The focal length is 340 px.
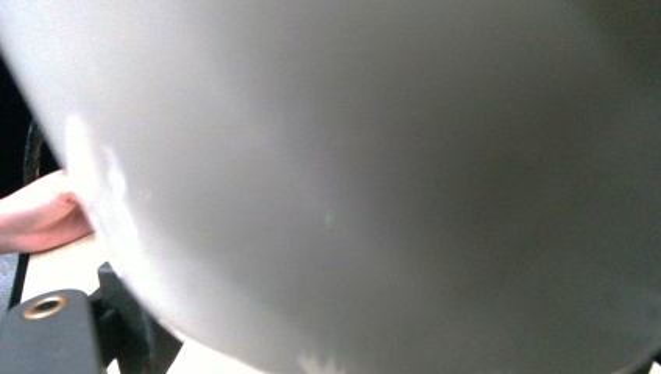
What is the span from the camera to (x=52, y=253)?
1.149 feet

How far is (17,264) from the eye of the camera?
33.3 cm

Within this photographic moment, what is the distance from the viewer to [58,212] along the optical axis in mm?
341

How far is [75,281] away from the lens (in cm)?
32.0

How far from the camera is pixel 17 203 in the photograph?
0.327 meters
